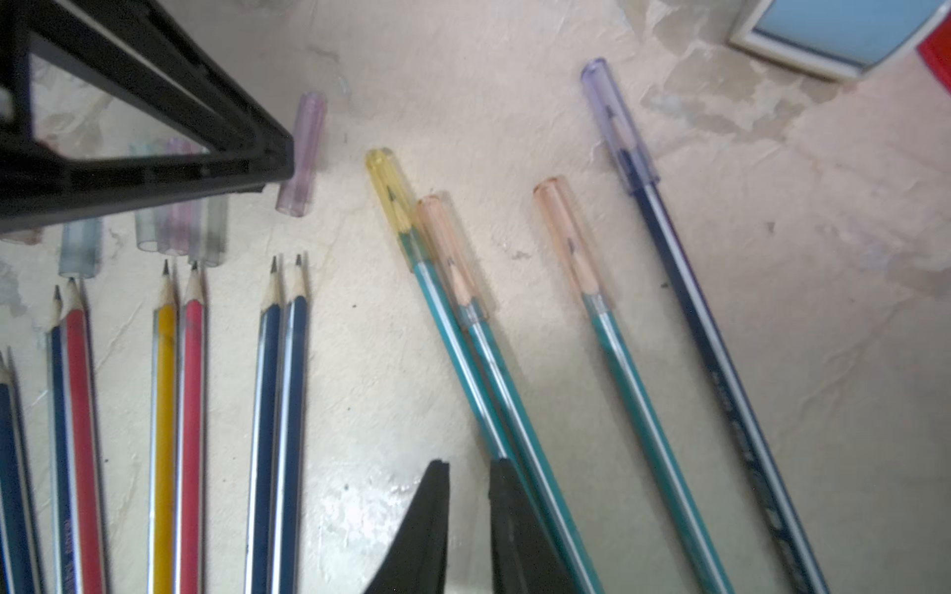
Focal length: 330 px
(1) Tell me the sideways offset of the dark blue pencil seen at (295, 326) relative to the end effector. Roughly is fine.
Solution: Left by 0.07 m.
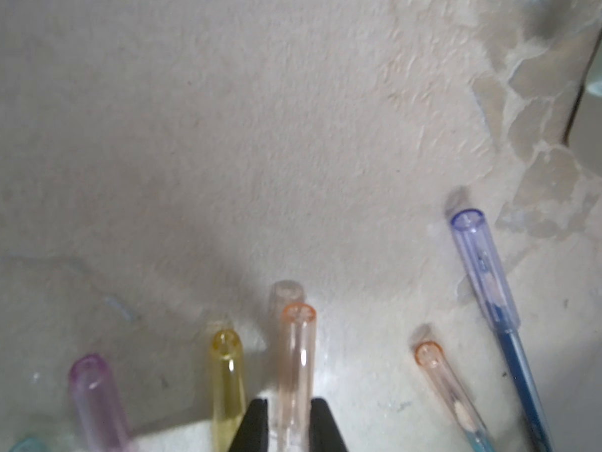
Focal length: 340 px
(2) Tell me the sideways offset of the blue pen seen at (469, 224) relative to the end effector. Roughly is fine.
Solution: Right by 0.06 m.
